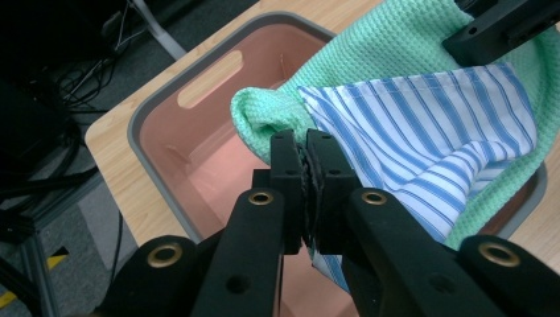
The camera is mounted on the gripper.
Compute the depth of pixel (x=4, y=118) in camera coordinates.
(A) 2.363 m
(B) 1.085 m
(B) 1.085 m
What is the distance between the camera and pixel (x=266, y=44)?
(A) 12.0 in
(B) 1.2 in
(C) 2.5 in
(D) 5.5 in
(A) 12.0 in
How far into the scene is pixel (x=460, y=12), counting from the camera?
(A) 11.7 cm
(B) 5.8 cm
(A) 11.7 cm
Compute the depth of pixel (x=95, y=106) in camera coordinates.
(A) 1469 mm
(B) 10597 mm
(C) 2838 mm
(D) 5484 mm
(A) 1469 mm
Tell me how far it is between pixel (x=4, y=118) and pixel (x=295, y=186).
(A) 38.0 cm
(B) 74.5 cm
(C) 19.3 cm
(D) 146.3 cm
(D) 146.3 cm
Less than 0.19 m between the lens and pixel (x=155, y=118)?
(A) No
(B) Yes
(A) No
